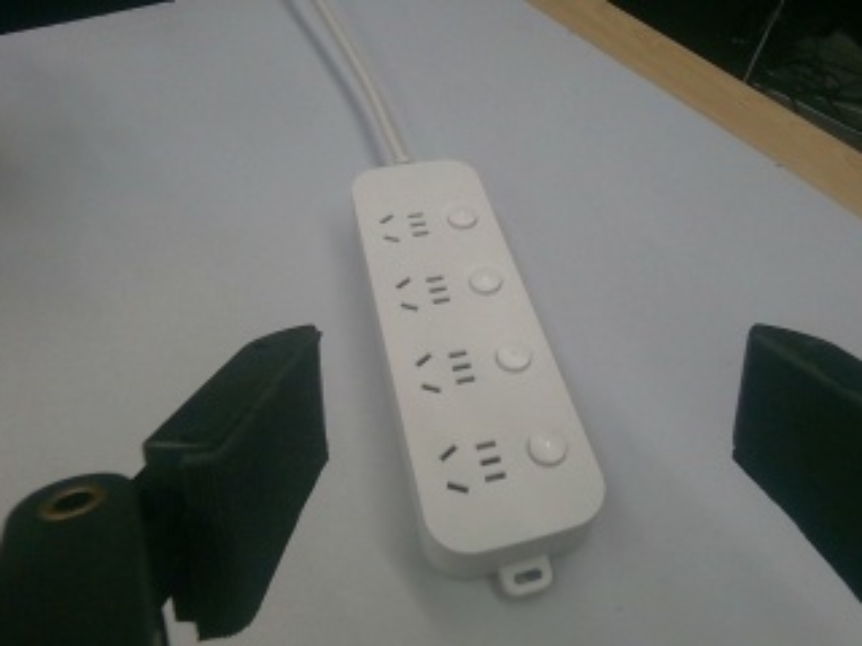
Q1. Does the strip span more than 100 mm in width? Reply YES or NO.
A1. NO.

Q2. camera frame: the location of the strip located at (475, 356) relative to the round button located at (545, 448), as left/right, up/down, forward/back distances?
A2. 26 mm to the left, then 33 mm up, then 24 mm forward.

